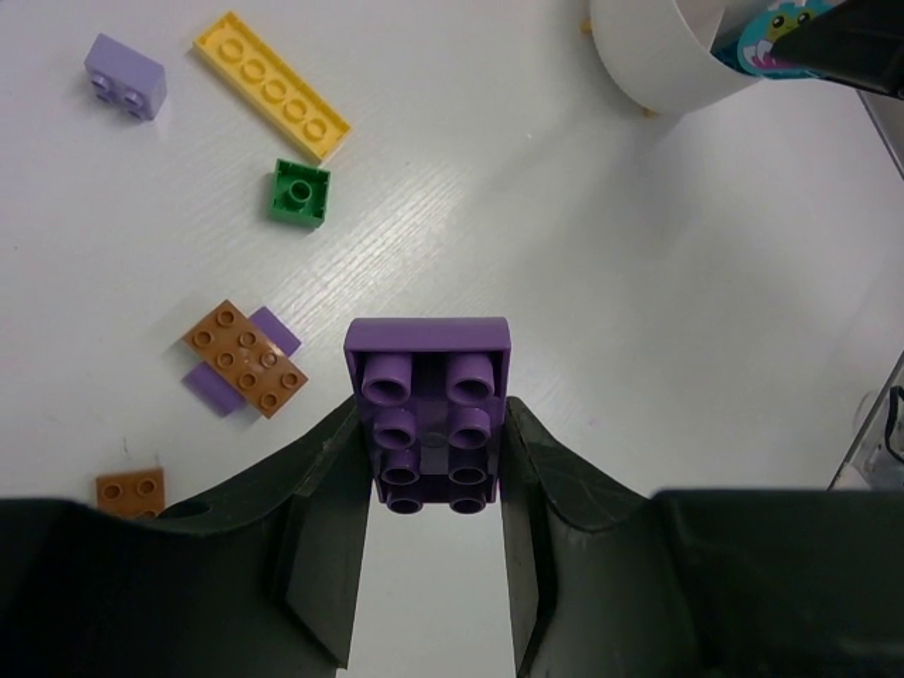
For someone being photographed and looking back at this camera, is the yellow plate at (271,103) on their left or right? right
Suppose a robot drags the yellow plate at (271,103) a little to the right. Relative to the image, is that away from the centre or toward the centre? toward the centre
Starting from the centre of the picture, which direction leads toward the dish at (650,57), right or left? right
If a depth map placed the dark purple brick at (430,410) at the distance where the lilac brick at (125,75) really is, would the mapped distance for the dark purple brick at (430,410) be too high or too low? too high
